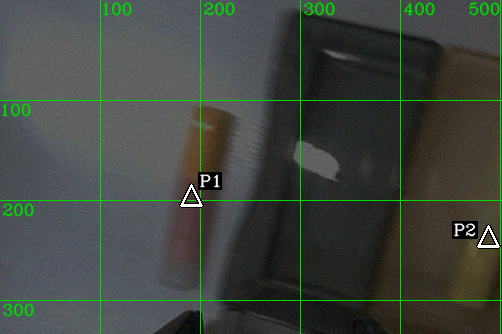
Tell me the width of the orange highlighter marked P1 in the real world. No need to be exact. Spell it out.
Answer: twenty-eight millimetres
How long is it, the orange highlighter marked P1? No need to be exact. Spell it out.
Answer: one hundred twenty-one millimetres
